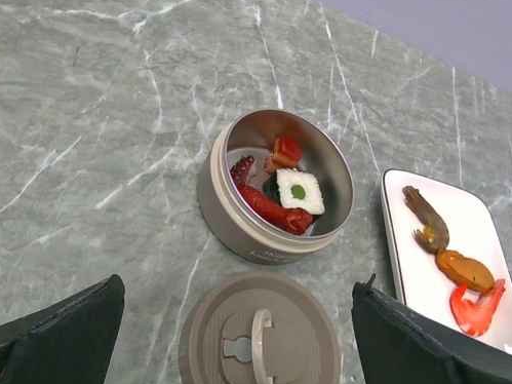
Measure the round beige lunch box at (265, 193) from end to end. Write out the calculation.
Actual size ≈ 12.1 cm
Edge pixels: (212, 230), (336, 145)
Size in pixels = sqrt((336 - 212)^2 + (230 - 145)^2) = 150 px
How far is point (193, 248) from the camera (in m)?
0.296
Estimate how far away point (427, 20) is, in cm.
53.6
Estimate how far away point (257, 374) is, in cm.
24.6
